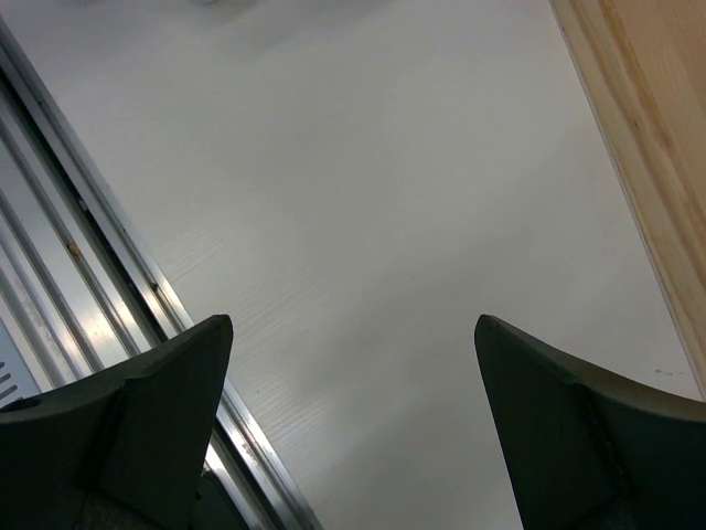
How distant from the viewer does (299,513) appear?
1.077ft

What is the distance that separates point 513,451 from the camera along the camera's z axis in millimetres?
116

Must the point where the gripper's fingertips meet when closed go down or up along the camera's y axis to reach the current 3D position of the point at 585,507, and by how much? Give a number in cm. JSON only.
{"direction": "down", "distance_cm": 2.5}

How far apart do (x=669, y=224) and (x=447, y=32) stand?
0.864 feet

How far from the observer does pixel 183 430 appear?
10.9 centimetres

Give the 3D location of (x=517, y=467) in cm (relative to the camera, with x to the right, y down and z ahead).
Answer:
(4.2, 5.2, 11.3)

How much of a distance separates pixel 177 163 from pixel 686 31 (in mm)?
502

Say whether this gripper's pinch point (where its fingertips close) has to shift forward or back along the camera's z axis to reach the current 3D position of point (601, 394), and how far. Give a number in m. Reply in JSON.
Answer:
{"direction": "back", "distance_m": 0.070}

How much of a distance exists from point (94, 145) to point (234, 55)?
5.93 inches

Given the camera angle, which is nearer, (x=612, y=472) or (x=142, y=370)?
(x=612, y=472)

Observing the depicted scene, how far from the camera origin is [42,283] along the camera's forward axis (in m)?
0.36

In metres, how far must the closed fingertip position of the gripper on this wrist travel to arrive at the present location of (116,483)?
0.09

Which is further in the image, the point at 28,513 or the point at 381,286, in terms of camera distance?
the point at 381,286

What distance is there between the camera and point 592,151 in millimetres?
393

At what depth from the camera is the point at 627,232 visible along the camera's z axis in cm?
37.9

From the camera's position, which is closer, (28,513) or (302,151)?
(28,513)

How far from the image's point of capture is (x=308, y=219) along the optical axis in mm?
372

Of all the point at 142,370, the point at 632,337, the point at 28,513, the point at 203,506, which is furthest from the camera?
the point at 632,337

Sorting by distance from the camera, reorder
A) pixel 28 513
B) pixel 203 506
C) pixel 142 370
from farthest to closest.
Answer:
1. pixel 203 506
2. pixel 142 370
3. pixel 28 513

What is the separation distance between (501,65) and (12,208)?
0.46 metres

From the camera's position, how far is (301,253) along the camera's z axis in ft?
1.20

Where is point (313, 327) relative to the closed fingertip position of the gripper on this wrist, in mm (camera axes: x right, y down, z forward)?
(-34, 28, 204)

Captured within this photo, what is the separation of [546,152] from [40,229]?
17.71 inches

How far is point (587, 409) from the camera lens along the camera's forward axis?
0.259 ft

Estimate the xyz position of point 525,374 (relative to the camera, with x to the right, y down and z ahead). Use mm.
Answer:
(42, 26, 107)

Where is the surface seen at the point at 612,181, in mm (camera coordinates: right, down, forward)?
(231, -80, 388)

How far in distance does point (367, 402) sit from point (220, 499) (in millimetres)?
131
